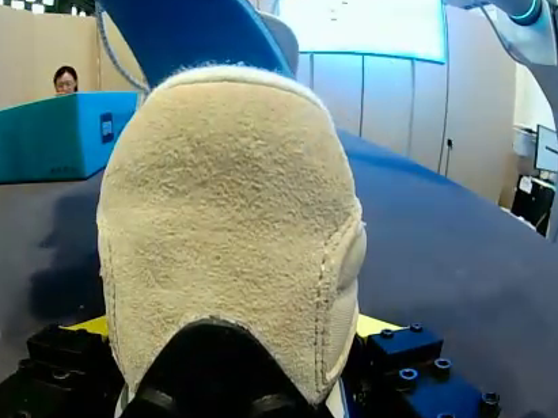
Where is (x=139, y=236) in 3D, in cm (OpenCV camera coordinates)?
(-3.8, 0.8, 7.1)

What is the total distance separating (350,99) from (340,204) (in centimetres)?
225.6

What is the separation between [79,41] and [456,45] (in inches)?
134.73

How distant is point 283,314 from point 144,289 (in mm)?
38

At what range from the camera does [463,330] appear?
0.461 ft

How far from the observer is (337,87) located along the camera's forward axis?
6.836 ft

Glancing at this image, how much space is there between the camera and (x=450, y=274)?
19.8cm

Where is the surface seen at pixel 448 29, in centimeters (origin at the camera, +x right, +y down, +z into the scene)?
(150.5, -147.0, 175.6)

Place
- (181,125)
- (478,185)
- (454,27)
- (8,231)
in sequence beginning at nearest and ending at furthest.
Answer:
1. (181,125)
2. (8,231)
3. (454,27)
4. (478,185)

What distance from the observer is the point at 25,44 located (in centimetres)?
132.9

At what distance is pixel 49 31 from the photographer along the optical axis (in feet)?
5.04

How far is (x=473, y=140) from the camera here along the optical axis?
2063mm

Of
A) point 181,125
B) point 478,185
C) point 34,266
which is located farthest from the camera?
point 478,185

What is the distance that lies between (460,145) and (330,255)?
2.64m

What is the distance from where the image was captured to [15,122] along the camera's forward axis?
1.022 ft

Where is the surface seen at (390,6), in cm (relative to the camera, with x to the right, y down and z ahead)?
(70.9, -117.1, 129.2)

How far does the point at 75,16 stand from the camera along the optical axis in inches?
68.75

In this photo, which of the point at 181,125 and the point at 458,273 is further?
the point at 458,273

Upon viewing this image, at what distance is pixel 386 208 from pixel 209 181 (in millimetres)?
293

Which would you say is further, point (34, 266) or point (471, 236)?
point (471, 236)

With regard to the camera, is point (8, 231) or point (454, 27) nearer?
point (8, 231)

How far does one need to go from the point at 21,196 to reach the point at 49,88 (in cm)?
238.3

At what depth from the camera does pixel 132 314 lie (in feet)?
0.23
